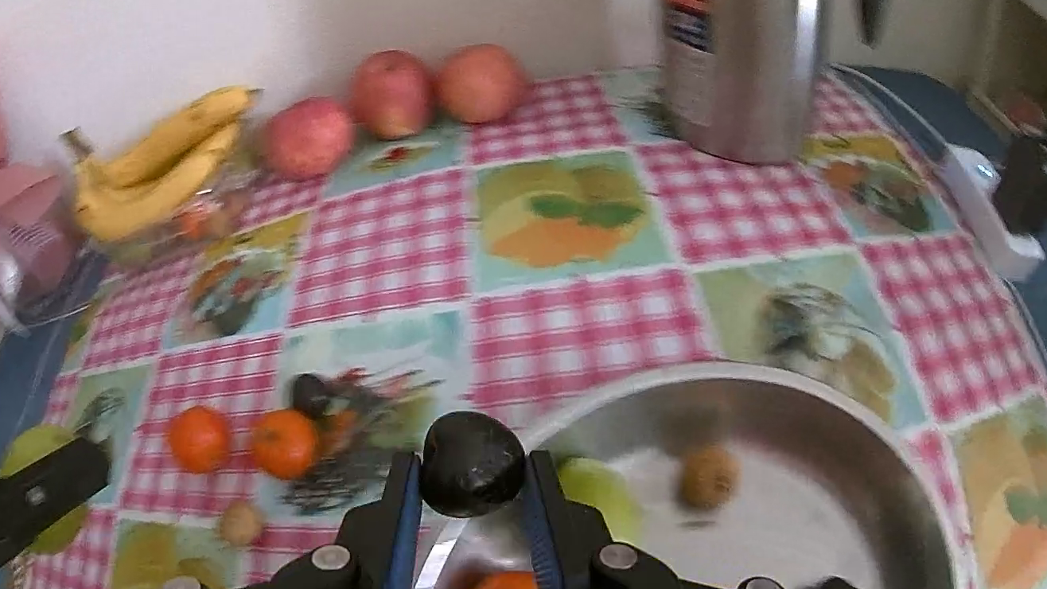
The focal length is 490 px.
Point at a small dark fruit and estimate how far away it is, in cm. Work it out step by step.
Location: (473, 463)
Edges: (466, 518), (479, 412)
Size in the image = sqrt((479 - 466)**2 + (518 - 412)**2) = 107 px
Real size ~ 2.6 cm
Depth = focal length * real size / size in the image = 490 * 2.6 / 107 = 11.9 cm
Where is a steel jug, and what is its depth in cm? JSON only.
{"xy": [740, 1], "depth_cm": 20.4}
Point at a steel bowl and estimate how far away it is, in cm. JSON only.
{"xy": [814, 458], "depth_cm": 17.0}
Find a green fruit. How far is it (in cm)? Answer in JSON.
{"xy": [601, 491], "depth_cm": 17.1}
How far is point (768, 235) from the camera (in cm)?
25.0
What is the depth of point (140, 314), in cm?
35.7
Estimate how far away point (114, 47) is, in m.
0.332
